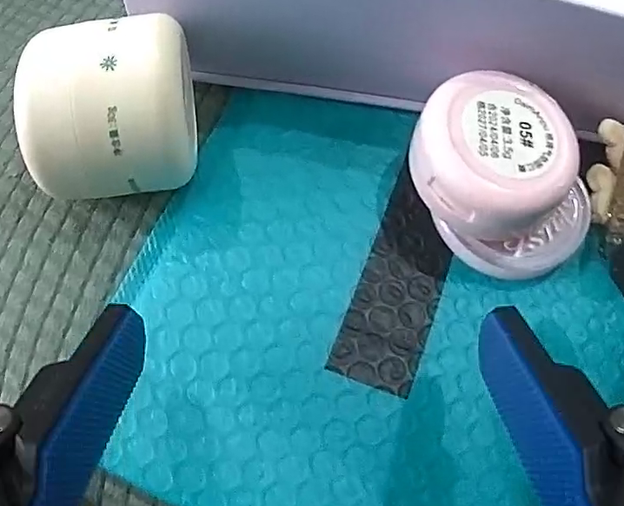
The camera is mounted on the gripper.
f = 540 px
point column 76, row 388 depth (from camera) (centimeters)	8.8
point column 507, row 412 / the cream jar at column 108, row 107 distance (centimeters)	12.2
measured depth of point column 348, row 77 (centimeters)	16.8
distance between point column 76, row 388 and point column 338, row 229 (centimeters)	9.9
